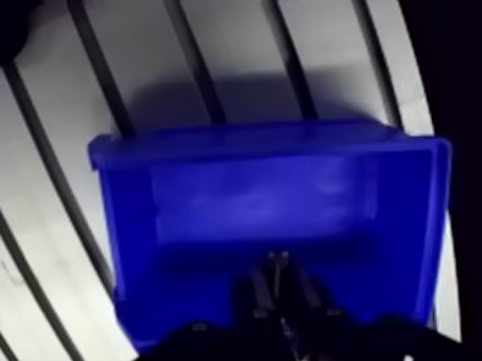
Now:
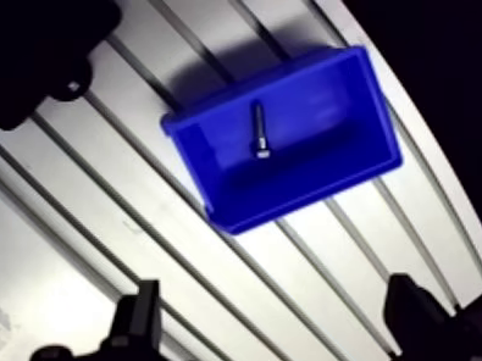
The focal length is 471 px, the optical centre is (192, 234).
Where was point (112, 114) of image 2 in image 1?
[32, 105]
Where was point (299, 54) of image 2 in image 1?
[332, 117]
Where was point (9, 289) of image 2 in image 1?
out of view
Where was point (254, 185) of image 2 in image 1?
[197, 282]
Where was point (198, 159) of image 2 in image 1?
[128, 218]
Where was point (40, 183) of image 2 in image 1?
out of view
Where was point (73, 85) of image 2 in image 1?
out of view
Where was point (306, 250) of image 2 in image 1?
out of view
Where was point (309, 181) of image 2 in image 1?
hidden
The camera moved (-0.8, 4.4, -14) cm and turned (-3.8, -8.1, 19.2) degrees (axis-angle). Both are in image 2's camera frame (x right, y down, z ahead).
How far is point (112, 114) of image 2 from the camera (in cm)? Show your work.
Same point in image 1: (32, 105)
Lens distortion: too large to triangulate
Depth: about 40.8 cm
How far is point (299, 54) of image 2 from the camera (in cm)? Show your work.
Same point in image 1: (332, 117)
Lens distortion: too large to triangulate
Depth: about 37.6 cm
